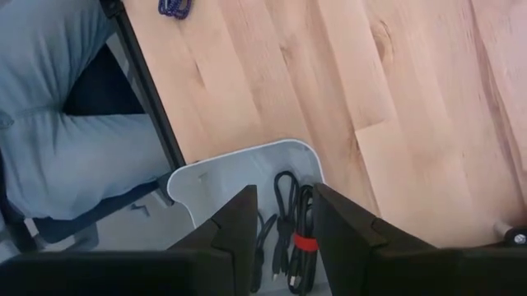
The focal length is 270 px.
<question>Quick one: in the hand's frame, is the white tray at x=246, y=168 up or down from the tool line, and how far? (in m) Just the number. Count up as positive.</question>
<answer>-0.073</answer>
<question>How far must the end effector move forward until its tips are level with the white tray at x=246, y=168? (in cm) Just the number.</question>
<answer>18.7</answer>
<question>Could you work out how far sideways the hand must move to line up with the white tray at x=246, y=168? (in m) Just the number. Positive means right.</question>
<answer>-0.028</answer>
